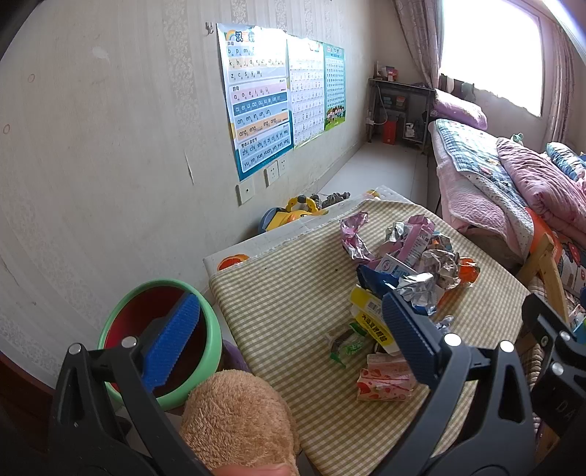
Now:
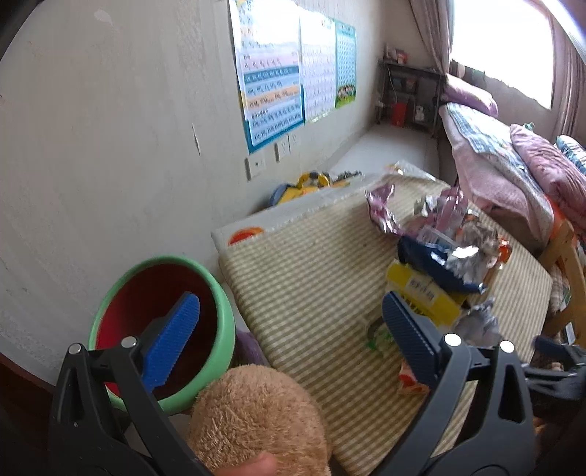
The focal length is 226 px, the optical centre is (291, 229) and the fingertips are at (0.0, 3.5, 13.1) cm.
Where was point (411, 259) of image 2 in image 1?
[368, 285]
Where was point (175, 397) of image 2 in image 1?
[171, 394]
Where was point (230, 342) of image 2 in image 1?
[217, 350]
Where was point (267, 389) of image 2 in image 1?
[242, 387]
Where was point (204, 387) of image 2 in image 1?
[195, 387]
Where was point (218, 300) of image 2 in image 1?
[207, 316]
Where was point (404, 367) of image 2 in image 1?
[362, 376]
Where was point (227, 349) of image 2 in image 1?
[215, 355]
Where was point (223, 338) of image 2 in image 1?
[212, 346]
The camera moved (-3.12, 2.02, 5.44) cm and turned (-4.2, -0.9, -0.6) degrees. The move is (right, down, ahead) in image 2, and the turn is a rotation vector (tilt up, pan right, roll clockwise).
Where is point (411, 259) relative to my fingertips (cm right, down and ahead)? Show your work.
Match in image 1: (368, 285)
Lens distortion: too large to triangulate
Estimated depth ≈ 23.1 cm
Right of the camera ≈ 13.7 cm
Down from the camera ≈ 3.4 cm
Offset = (right, down, depth) - fingertips = (13.7, 3.4, 23.1) - (0.0, 3.5, 13.1) = (13.7, -0.1, 10.0) cm
Between the fingers? no
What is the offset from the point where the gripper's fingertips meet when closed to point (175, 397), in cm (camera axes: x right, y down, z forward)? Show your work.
Match in image 1: (171, 394)
Lens distortion: too large to triangulate
Estimated depth ≈ 15.8 cm
Right of the camera ≈ -11.8 cm
Down from the camera ≈ 17.0 cm
Offset = (right, down, depth) - fingertips = (-11.8, 17.0, 15.8) - (0.0, 3.5, 13.1) = (-11.8, 13.5, 2.7) cm
Between the fingers? no
